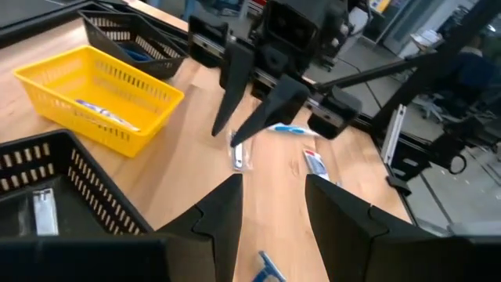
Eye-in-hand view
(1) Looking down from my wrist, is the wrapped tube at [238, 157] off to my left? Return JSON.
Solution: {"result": true}
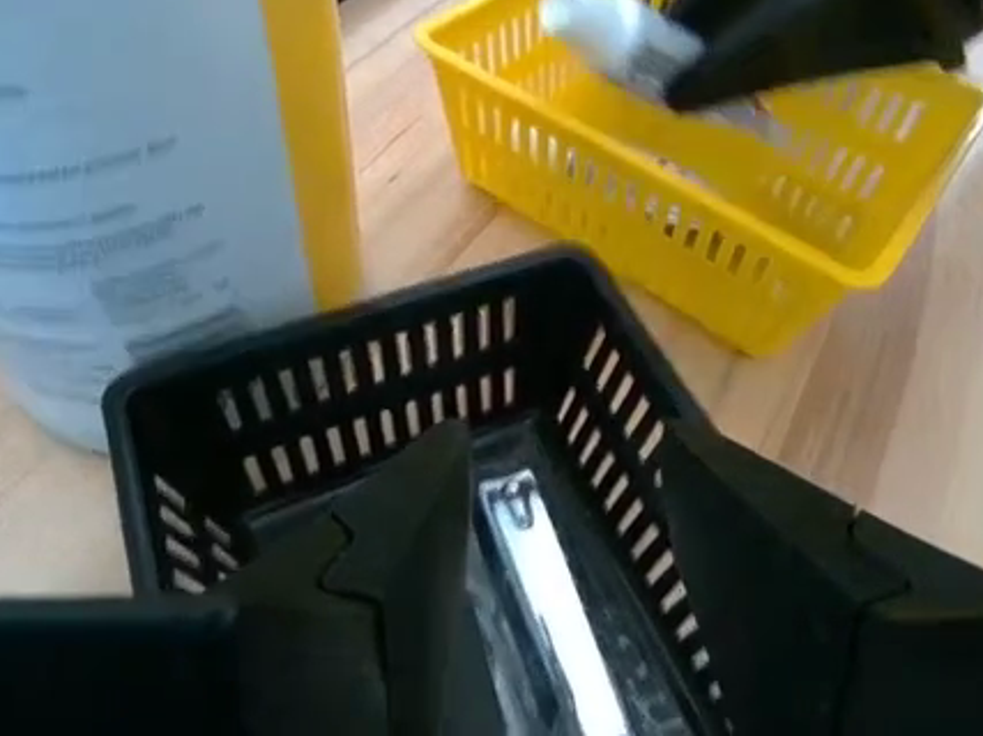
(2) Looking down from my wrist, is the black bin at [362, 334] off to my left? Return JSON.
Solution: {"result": true}
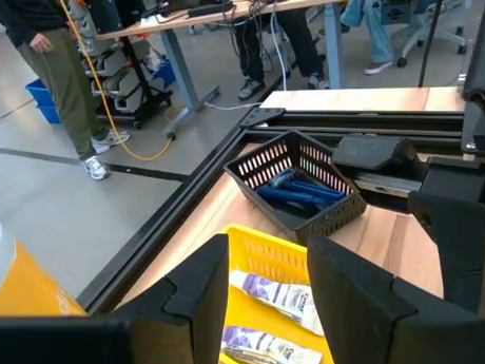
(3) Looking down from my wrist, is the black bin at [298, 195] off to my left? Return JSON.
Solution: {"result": false}
